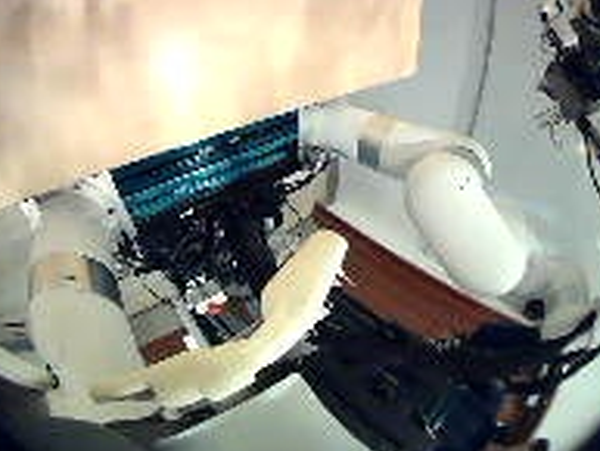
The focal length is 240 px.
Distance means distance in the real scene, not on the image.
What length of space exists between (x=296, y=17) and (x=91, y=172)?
325mm

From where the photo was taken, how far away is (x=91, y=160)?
0.193 metres

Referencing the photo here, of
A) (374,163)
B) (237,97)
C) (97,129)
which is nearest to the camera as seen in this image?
(97,129)

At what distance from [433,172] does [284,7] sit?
0.939 feet

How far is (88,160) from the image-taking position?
0.627 feet

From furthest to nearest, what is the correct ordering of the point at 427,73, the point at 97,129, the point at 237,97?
the point at 427,73, the point at 237,97, the point at 97,129

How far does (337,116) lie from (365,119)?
5.3 centimetres

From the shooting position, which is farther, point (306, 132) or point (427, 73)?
point (427, 73)

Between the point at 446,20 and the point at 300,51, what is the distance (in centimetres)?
94.8

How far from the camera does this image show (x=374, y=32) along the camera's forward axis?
1.130 feet

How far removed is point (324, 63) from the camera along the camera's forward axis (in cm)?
31.5

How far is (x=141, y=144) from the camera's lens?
0.220 m

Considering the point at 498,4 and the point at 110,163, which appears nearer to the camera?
the point at 110,163

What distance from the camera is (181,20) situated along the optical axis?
6.12 inches

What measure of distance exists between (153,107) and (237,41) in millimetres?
124

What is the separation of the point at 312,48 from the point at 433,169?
24.7 cm

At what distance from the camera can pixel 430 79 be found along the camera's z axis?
888 mm

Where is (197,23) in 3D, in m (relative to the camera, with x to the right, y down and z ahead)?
(-0.112, -0.194, 0.167)

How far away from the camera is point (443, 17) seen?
63.3 centimetres

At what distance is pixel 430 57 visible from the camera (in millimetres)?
810

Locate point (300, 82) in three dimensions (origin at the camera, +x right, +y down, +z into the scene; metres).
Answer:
(0.000, -0.209, 0.306)

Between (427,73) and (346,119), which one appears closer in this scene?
(346,119)

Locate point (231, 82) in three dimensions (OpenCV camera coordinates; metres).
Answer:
(-0.086, -0.164, 0.239)
